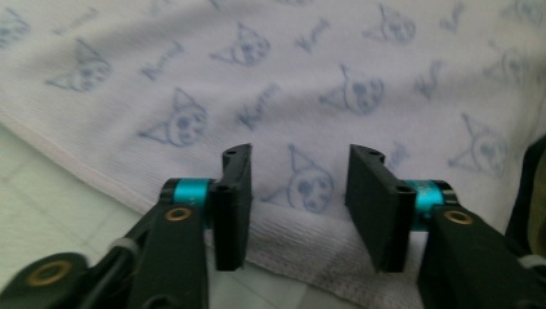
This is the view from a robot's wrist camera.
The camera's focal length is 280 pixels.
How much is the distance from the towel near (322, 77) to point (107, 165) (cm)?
10.7
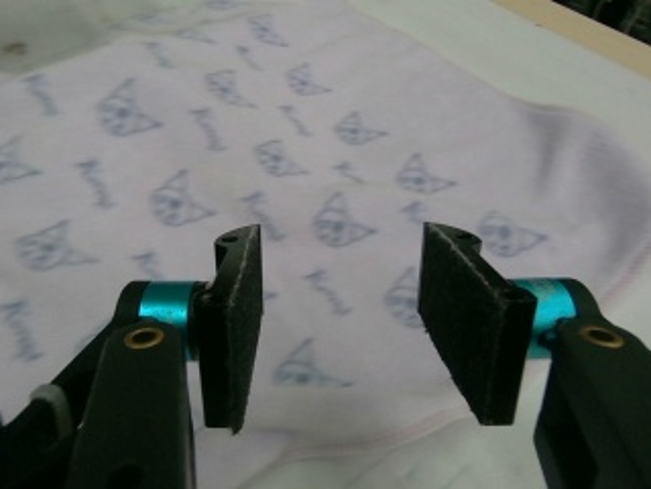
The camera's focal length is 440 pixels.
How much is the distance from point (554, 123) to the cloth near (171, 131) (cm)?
23.1
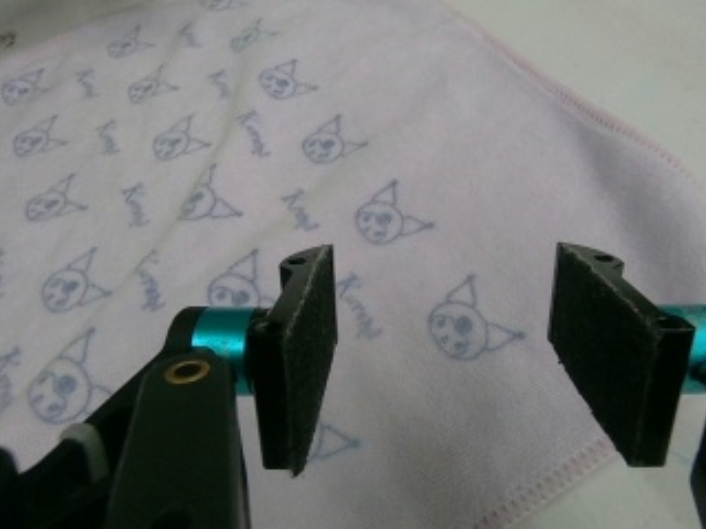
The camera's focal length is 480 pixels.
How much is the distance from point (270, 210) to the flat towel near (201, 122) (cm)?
7.4
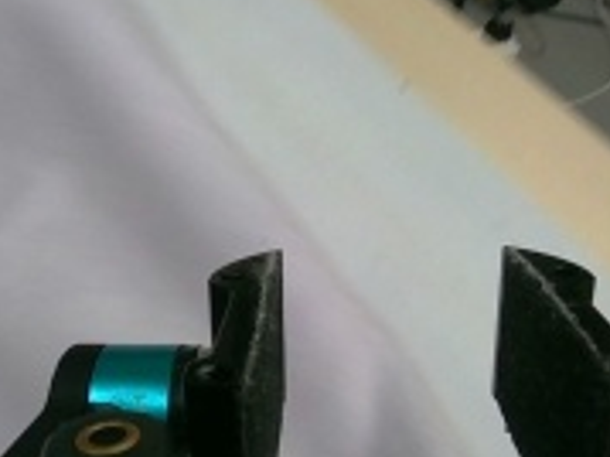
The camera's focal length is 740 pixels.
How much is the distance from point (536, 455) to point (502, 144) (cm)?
28.6
